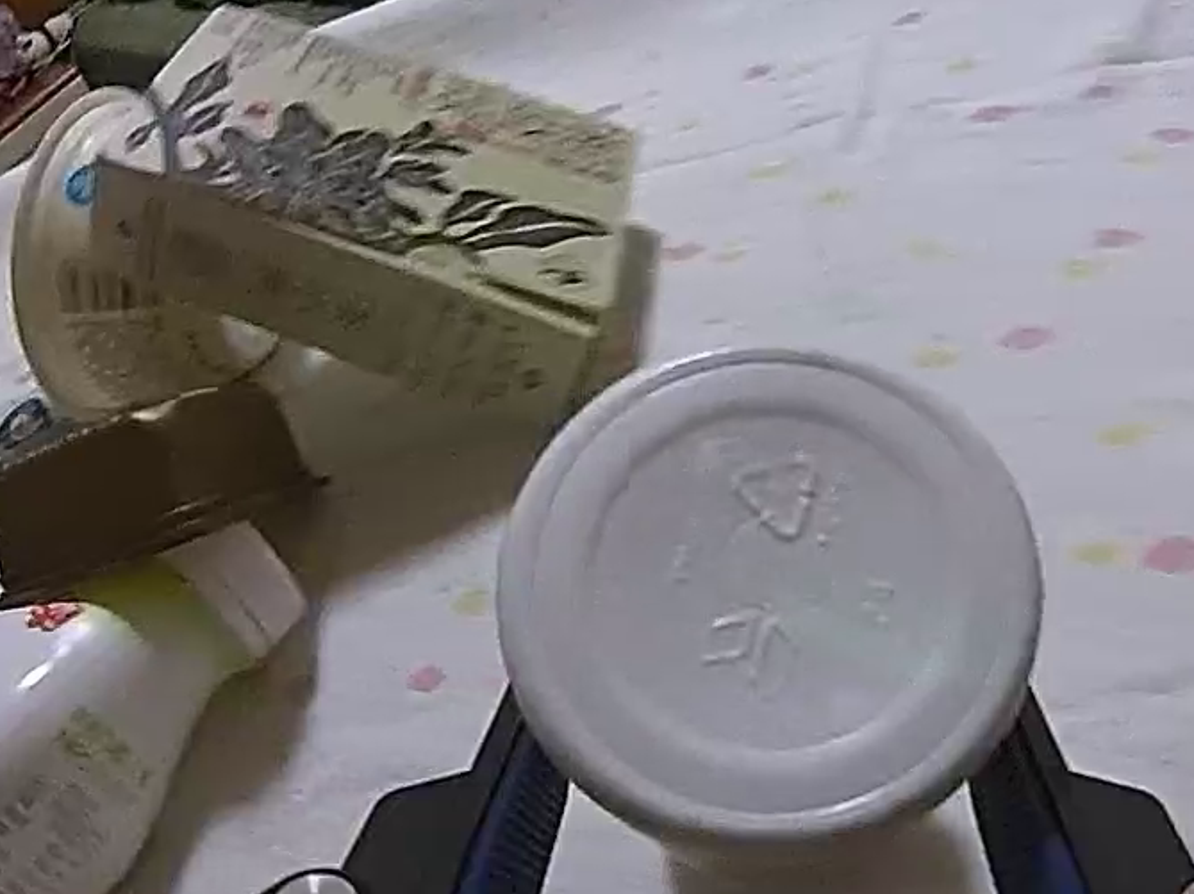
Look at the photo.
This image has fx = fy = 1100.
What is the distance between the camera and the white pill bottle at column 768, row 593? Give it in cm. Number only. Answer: 9.5
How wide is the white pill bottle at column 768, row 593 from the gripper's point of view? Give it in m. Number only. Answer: 0.049
